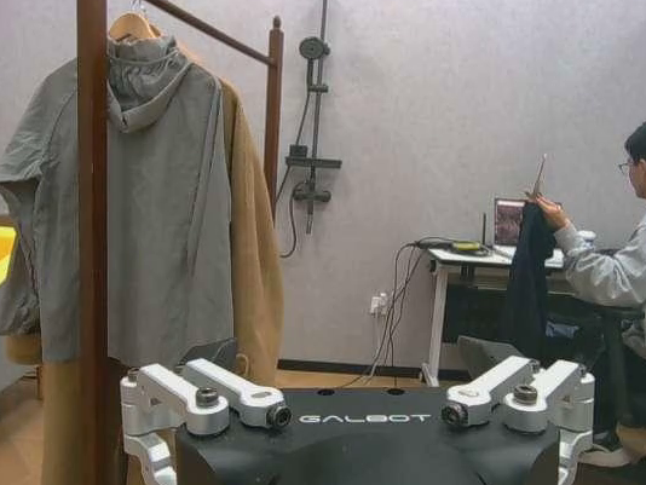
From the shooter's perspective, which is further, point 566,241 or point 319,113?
point 319,113

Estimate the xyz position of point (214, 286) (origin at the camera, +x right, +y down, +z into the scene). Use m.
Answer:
(-0.213, 0.086, 0.942)

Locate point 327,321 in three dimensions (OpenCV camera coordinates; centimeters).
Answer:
(2.3, 41.6, 253.0)

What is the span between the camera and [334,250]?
248.0 cm

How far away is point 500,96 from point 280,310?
1.86m

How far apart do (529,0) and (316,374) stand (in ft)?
7.13

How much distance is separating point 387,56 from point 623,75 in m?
1.19

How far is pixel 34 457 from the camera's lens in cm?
161.8

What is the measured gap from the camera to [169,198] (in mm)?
942

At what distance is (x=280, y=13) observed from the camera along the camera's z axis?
7.565ft

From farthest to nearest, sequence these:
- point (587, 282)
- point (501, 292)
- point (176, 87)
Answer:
point (501, 292)
point (587, 282)
point (176, 87)

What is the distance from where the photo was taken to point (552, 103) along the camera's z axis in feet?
7.79

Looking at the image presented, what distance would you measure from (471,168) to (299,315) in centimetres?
116.7

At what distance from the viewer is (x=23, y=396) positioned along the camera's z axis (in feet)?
6.65

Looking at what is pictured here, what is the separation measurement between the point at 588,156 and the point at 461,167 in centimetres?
65.3

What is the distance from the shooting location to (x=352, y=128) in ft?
7.87

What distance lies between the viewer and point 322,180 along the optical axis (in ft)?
7.98

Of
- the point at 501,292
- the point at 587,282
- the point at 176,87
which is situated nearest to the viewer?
the point at 176,87

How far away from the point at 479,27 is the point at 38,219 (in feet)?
7.16

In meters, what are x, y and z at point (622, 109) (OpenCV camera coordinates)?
(1.514, -0.673, 2.375)

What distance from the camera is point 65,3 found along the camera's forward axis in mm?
2316

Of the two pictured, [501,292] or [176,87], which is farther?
[501,292]

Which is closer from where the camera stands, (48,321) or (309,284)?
(48,321)
